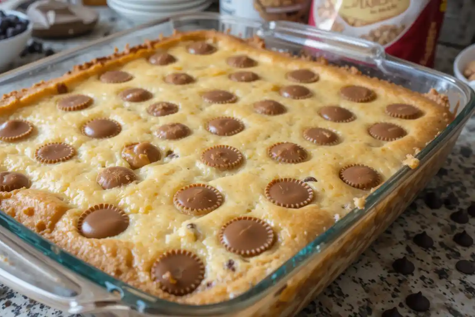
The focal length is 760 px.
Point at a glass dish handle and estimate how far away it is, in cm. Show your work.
Pixel: (325, 41)
Endpoints: (261, 27), (385, 56)
Apparent size = sqrt((385 - 261)**2 + (56 - 27)**2) = 127 px
Real size ~ 12.6 cm
Distance = focal length * real size / apparent size = 760 * 12.6 / 127 = 75.4 cm
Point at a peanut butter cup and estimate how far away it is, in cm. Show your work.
Pixel: (178, 272)
Endpoints: (151, 272), (204, 271)
Apparent size = sqrt((204 - 151)**2 + (272 - 271)**2) = 53 px
Real size ~ 3.4 cm
Distance = focal length * real size / apparent size = 760 * 3.4 / 53 = 48.8 cm
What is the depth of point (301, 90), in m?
0.684
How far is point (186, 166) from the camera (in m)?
0.579
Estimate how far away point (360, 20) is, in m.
0.744
